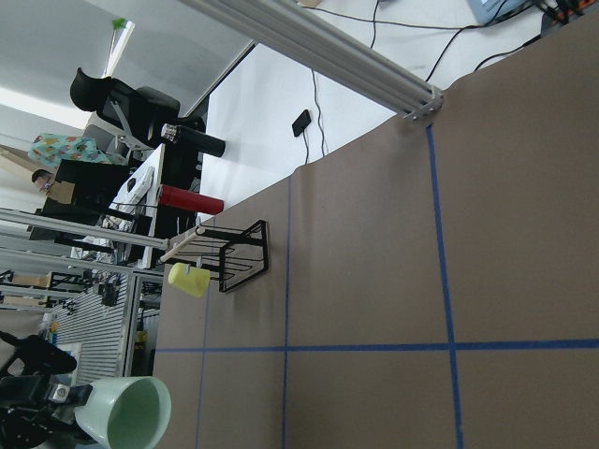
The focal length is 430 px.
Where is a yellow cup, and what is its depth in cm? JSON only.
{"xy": [192, 280], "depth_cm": 107.8}
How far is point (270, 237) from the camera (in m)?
1.102
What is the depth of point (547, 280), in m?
0.519
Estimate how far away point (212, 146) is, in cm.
157.7
